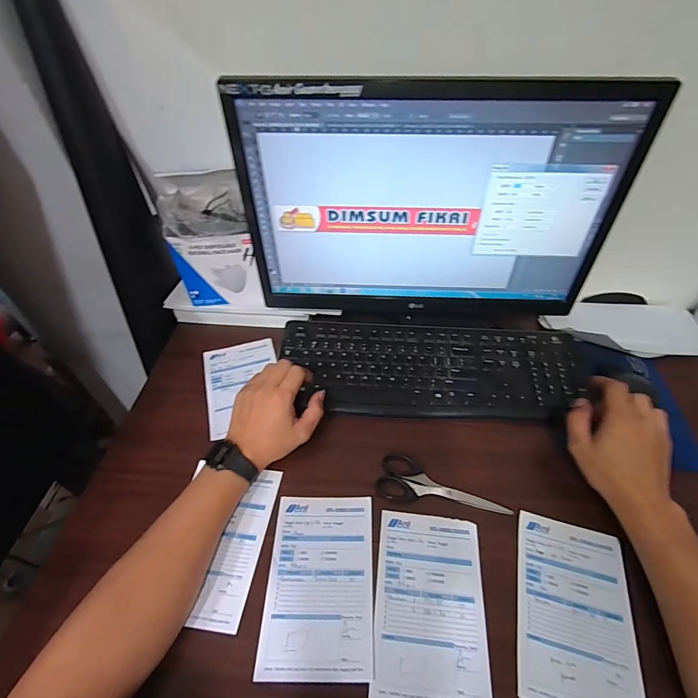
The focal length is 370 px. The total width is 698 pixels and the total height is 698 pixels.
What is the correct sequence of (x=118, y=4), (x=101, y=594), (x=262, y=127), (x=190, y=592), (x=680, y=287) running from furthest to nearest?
(x=680, y=287)
(x=118, y=4)
(x=262, y=127)
(x=190, y=592)
(x=101, y=594)

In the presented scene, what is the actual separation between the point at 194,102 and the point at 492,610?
0.719 meters

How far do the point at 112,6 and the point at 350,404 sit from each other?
1.783 feet

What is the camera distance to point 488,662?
32.6 centimetres

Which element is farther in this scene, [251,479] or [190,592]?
[251,479]

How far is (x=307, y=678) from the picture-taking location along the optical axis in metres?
0.324

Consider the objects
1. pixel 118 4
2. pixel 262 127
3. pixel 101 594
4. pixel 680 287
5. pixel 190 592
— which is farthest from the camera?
pixel 680 287

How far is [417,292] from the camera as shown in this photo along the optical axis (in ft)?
1.742

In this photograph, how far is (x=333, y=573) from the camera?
381mm

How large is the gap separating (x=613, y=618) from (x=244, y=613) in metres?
0.357

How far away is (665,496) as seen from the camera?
363 millimetres

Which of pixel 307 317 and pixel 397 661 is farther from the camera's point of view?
pixel 307 317

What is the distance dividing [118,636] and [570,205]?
606 millimetres

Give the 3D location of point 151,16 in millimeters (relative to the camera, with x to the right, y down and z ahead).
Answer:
(-238, -400, 472)

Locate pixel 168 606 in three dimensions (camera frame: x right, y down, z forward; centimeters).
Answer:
(-16.1, 23.0, 33.0)

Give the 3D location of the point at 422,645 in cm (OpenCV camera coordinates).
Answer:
(6.8, 27.6, 33.6)

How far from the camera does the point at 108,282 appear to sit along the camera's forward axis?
0.598 meters

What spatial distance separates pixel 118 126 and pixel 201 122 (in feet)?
0.351

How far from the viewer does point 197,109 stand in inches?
21.47

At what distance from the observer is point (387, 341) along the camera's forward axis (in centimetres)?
56.5

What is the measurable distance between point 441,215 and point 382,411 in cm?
25.8

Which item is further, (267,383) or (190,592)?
(267,383)

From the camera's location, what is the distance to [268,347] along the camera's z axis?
23.91 inches
